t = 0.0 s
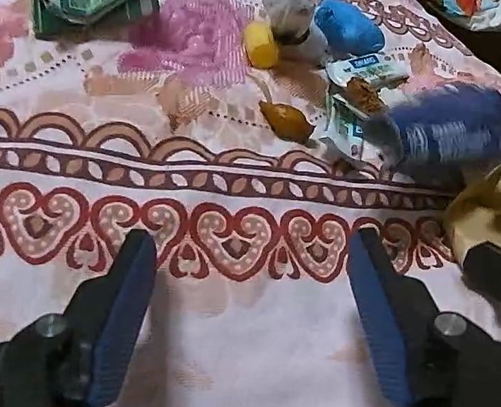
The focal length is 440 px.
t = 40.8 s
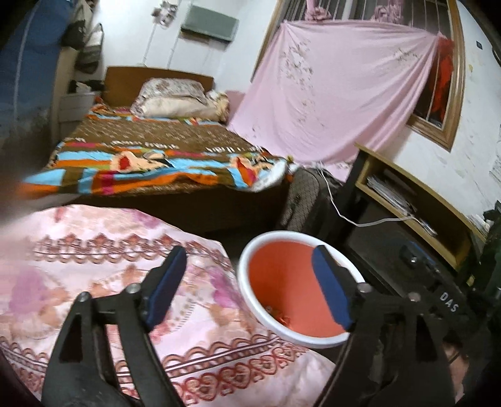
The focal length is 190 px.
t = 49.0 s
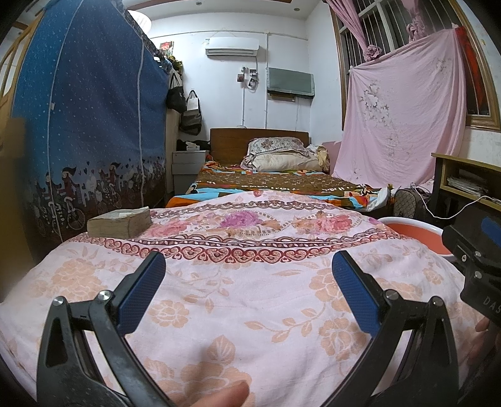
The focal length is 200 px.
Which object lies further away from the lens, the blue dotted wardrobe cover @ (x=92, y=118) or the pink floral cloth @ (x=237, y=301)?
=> The blue dotted wardrobe cover.
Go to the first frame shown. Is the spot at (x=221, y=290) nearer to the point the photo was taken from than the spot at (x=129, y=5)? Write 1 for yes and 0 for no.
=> 1
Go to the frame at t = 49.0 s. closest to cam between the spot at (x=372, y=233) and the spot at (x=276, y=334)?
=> The spot at (x=276, y=334).
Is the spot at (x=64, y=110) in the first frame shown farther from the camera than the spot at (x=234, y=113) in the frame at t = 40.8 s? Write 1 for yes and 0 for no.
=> 0
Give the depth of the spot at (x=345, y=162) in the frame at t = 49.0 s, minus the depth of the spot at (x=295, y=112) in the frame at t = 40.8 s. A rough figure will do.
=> 500mm.
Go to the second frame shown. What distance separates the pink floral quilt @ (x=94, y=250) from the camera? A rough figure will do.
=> 179mm.
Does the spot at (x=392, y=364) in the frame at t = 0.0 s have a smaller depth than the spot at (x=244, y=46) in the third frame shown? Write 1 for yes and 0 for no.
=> 1
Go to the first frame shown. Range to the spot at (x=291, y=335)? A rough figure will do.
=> 135mm.
